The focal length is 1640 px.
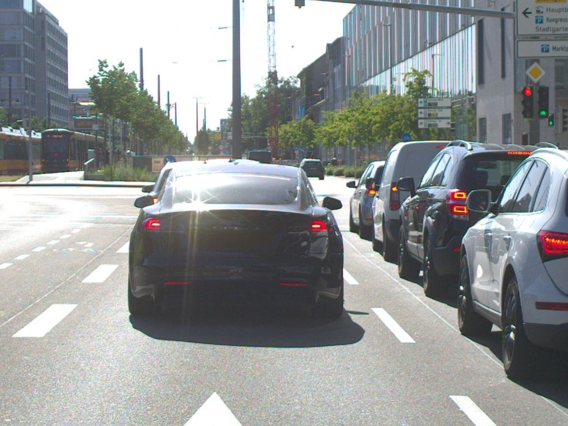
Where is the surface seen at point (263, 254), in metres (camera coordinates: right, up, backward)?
(-0.18, -0.36, -14.40)

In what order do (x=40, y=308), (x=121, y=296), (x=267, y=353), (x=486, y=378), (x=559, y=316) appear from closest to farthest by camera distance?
1. (x=559, y=316)
2. (x=486, y=378)
3. (x=267, y=353)
4. (x=40, y=308)
5. (x=121, y=296)

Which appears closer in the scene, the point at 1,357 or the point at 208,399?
the point at 208,399

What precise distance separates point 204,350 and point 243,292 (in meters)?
1.72

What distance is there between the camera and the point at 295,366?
468 inches

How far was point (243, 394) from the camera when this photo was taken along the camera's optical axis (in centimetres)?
1037

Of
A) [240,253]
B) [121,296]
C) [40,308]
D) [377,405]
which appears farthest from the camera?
[121,296]

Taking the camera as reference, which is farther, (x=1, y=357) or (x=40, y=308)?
(x=40, y=308)

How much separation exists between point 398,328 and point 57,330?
9.89 ft

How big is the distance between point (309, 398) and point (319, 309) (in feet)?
13.8

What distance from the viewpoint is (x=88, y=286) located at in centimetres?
1849

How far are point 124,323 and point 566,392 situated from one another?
4.87 metres

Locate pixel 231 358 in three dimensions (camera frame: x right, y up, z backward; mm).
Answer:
(-385, -1067, -12156)

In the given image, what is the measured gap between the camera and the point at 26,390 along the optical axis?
10419 mm

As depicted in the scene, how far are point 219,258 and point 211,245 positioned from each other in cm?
18

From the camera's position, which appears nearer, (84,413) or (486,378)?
(84,413)

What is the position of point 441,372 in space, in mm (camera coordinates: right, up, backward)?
(1114, -1118, -11616)

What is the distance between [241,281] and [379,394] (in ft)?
12.7

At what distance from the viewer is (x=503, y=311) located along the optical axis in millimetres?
12502

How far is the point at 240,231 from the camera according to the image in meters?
14.2

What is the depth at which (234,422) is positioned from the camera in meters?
9.28

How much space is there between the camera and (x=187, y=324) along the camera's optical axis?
14.5 metres

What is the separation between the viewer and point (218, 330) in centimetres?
1406
